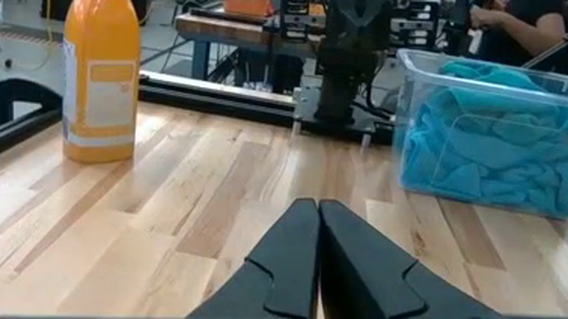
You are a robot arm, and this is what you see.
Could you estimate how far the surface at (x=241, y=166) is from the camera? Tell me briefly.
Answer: The depth is 60.4 centimeters.
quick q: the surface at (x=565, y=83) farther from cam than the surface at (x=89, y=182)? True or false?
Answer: true
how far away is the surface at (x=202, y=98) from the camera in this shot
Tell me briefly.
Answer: 78.8 centimeters, roughly.
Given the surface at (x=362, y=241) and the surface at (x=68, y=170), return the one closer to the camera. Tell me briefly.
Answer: The surface at (x=362, y=241), I think.
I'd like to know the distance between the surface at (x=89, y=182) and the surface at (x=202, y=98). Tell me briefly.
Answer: roughly 31.3 centimeters
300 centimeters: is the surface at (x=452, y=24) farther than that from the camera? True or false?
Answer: false
